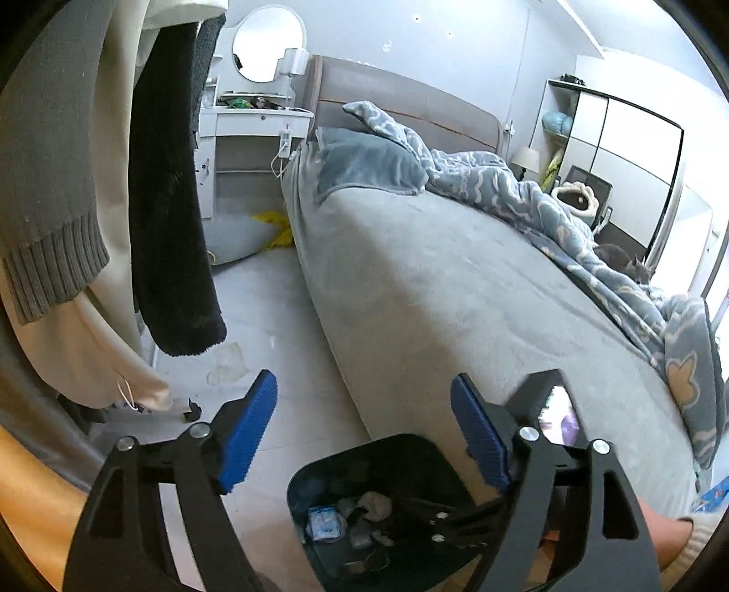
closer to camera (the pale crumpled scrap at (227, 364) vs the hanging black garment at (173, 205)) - The hanging black garment
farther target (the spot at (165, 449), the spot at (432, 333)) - The spot at (432, 333)
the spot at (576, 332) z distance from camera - 391 mm
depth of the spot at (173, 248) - 304 mm
